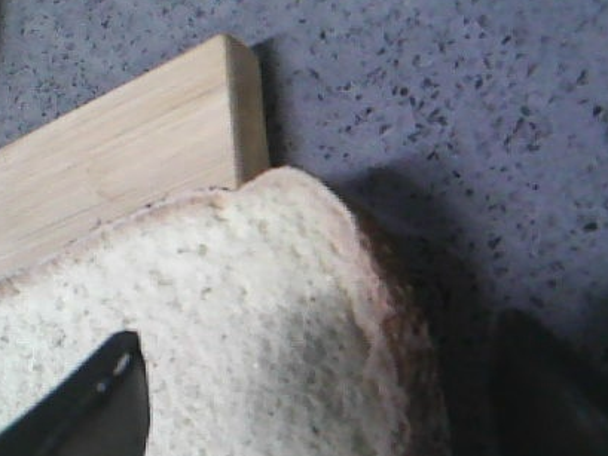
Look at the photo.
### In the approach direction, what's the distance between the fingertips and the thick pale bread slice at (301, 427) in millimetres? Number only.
18

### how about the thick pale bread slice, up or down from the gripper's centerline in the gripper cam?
down

